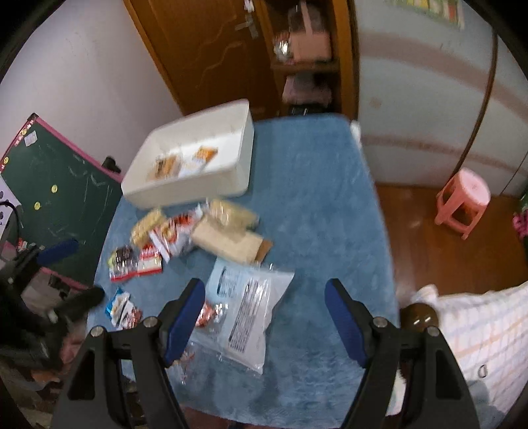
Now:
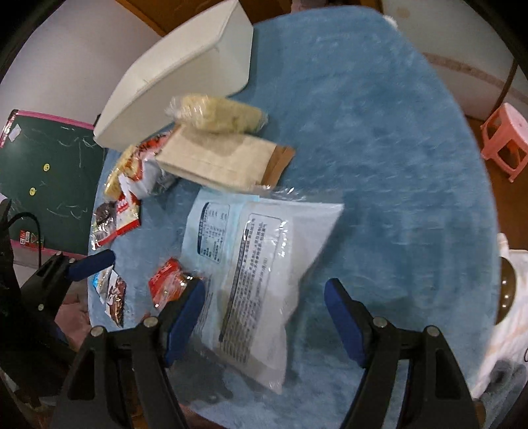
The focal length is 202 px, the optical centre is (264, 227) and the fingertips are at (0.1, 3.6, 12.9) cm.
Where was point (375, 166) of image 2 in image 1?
[315, 254]
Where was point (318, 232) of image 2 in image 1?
[282, 285]
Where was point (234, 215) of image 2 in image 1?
[242, 276]
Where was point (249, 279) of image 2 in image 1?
[248, 307]
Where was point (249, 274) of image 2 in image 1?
[249, 305]
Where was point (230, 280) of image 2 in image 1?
[238, 307]
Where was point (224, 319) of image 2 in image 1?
[233, 328]
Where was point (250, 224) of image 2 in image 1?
[250, 280]
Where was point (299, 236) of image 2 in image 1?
[273, 287]
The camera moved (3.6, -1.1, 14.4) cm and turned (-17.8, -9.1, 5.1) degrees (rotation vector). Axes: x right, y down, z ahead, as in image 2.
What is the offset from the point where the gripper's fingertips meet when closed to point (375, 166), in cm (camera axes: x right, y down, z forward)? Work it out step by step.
Same point in image 1: (315, 254)
Lens distortion: too large to triangulate
Estimated depth ≈ 13.5 cm
Right of the camera ≈ 8.6 cm
Down from the camera ≈ -4.7 cm
From the fingertips = (right, down, depth) - fingertips = (8.6, -4.7, 13.5) - (0.1, 3.6, 12.9) = (8.5, -8.3, 0.6) cm
Is that point where the fingertips would close? no
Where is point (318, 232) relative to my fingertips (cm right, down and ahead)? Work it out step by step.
Same point in image 1: (282, 285)
Lens distortion: too large to triangulate
Estimated depth ≈ 11.1 cm
Right of the camera = (x - centre x) × depth / focal length = (318 - 264) × 11.1 / 202 = 3.0 cm
Down from the camera = (y - centre y) × depth / focal length = (232 - 227) × 11.1 / 202 = 0.3 cm
From the fingertips = (right, down, depth) - fingertips = (3.0, 0.3, 11.1) - (0.1, 3.6, 12.9) = (2.9, -3.3, -1.8) cm
Is that point where the fingertips would close? no
